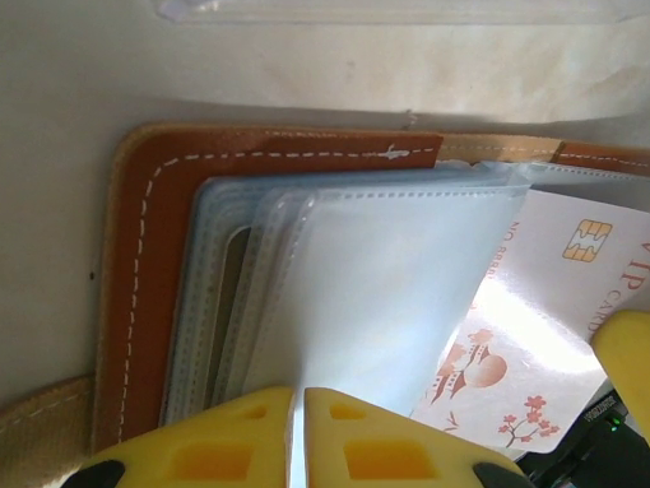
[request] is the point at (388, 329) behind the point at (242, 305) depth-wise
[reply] Yes.
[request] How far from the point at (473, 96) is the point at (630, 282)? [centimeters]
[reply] 7.7 cm.
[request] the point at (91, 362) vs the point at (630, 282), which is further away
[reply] The point at (630, 282).
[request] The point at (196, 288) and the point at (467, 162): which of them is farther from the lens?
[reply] The point at (467, 162).
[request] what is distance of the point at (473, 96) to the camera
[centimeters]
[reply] 9.6 cm.
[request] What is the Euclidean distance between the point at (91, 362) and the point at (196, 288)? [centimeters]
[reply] 2.2 cm.
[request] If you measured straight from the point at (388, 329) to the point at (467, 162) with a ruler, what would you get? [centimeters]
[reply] 3.6 cm.
